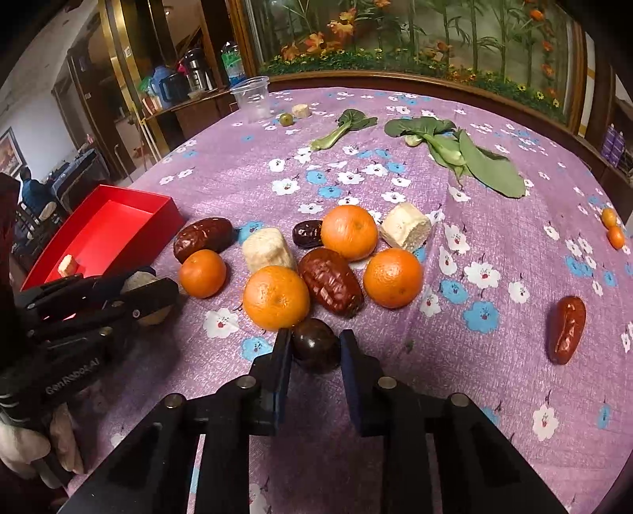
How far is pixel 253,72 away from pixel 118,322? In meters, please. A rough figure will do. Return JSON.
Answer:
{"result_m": 1.54}
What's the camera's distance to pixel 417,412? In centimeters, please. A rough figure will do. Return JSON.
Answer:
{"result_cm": 6}
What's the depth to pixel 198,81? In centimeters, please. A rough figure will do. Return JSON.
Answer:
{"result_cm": 118}
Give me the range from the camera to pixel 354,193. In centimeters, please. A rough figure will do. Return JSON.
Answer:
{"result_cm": 20}
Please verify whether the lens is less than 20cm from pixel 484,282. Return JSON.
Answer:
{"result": true}
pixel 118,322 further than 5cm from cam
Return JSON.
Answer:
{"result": true}
